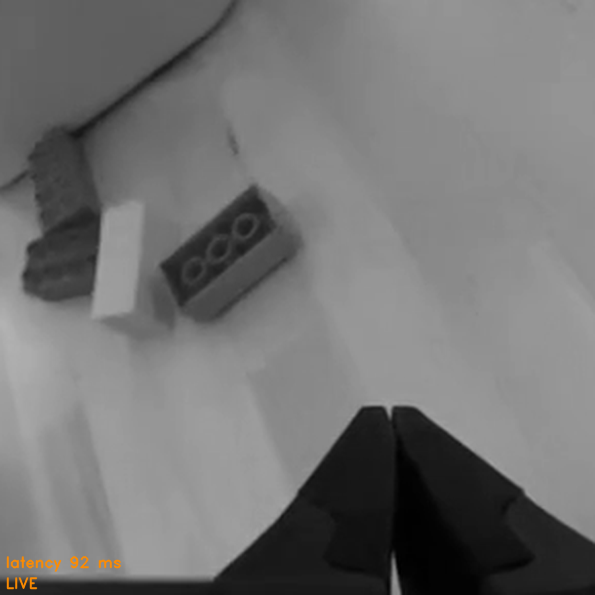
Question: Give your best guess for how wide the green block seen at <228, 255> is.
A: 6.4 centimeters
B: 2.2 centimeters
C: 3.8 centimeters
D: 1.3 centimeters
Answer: C

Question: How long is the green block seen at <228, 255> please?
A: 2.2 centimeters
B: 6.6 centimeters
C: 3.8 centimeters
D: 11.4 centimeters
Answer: B

